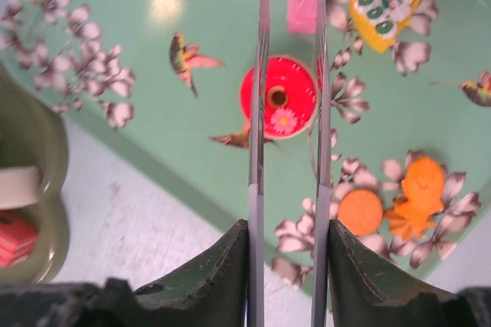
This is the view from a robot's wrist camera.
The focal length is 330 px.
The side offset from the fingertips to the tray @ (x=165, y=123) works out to 0.12m left.
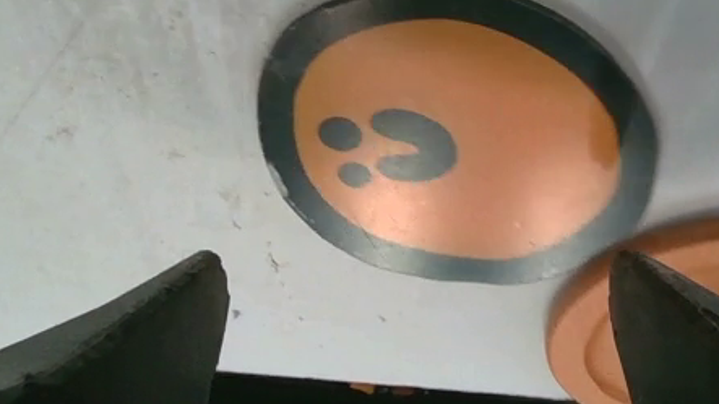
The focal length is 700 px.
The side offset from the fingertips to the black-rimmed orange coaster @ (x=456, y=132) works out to 0.01m right.
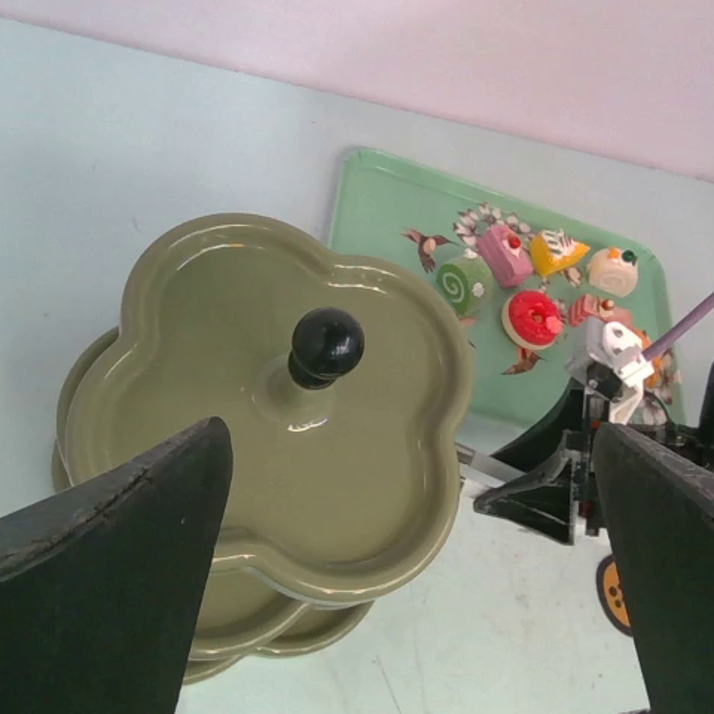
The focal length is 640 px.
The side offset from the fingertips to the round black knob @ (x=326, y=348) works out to 0.03m left.
